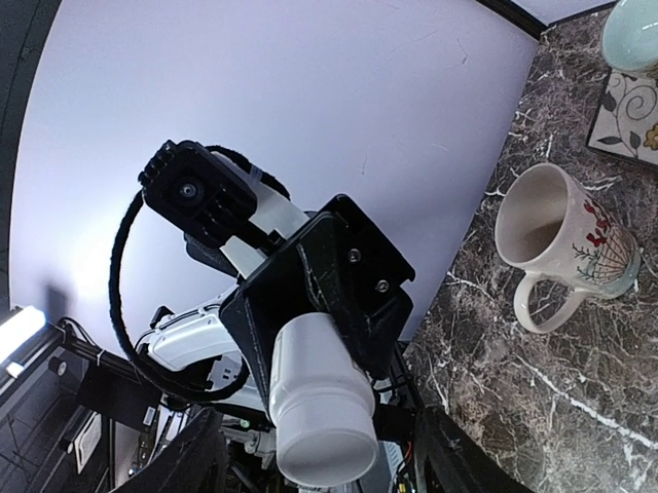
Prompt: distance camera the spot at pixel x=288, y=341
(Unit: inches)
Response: 4.8 in, roughly.

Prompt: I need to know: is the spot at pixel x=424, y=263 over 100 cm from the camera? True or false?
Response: False

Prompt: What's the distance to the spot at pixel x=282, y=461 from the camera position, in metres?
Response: It's about 0.083 m away.

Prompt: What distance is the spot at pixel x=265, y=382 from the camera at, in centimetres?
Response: The camera is 12.7 cm from the spot at pixel x=265, y=382.

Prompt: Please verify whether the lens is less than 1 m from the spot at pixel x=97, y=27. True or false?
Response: True

